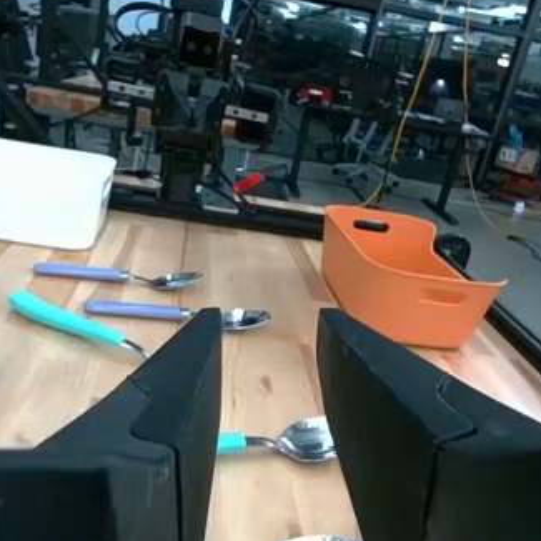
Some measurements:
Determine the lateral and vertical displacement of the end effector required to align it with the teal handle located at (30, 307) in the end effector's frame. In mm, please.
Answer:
162 mm to the left, 135 mm down
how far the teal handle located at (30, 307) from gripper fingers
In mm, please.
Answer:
about 344 mm
